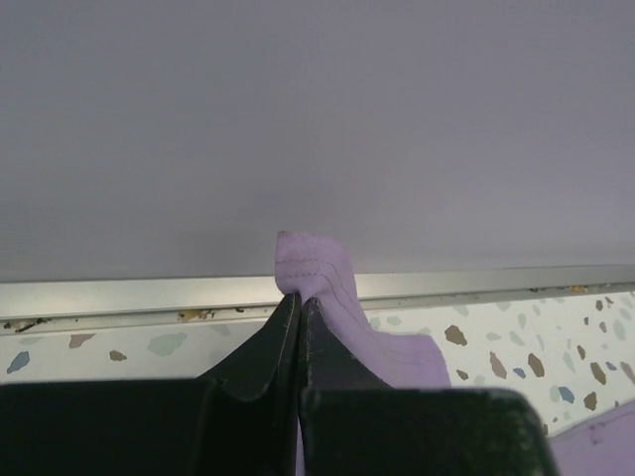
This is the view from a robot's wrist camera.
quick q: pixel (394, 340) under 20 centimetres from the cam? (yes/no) no
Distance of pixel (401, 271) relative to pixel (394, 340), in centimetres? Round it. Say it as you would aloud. seven centimetres
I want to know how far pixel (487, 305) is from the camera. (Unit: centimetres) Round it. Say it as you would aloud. thirty-two centimetres
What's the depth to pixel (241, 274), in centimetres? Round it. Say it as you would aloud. twenty-seven centimetres
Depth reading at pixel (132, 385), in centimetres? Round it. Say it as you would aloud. three centimetres
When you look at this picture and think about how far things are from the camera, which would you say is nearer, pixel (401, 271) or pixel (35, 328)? pixel (35, 328)
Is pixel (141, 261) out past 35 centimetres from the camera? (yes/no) no
